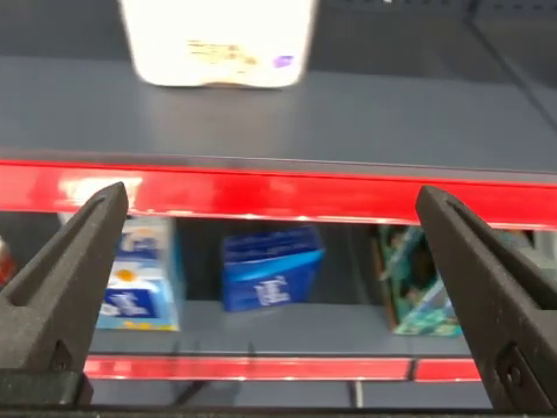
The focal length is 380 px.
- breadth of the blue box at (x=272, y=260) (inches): 5.6
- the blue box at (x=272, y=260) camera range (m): 0.532
